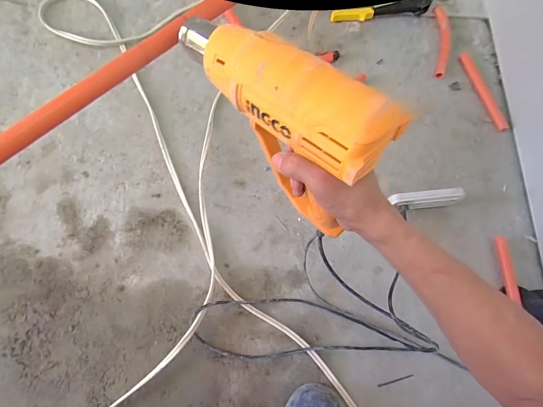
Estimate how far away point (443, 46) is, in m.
0.78
